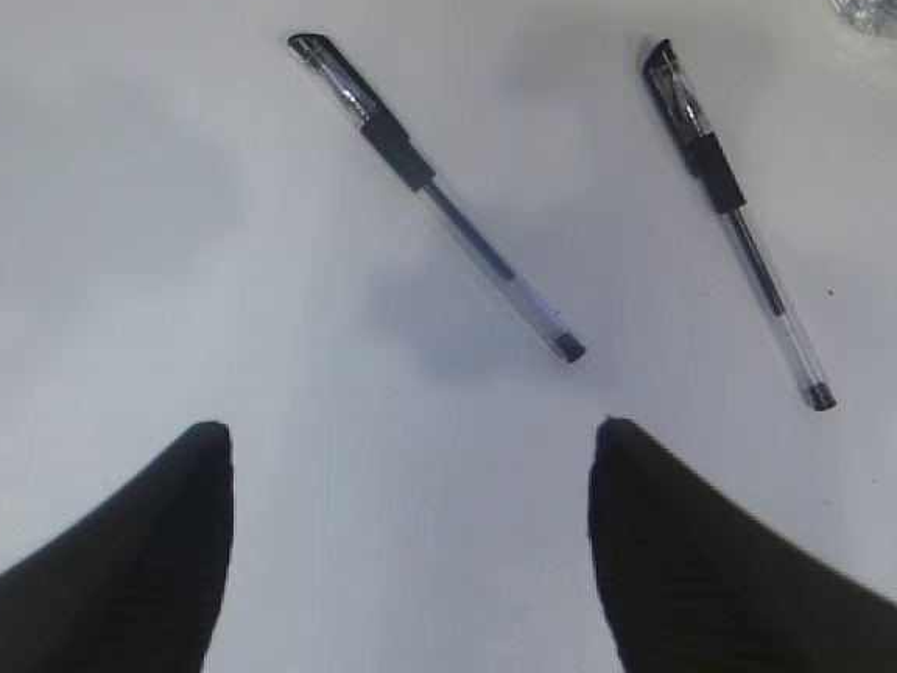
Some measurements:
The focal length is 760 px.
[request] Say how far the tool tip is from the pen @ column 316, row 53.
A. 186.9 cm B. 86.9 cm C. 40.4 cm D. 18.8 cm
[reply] D
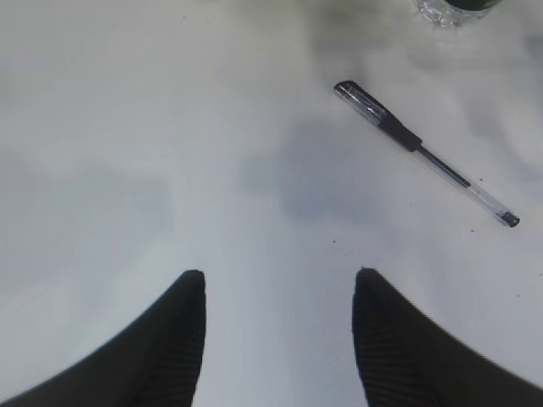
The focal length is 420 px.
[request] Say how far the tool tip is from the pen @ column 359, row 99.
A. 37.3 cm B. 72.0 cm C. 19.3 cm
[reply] C
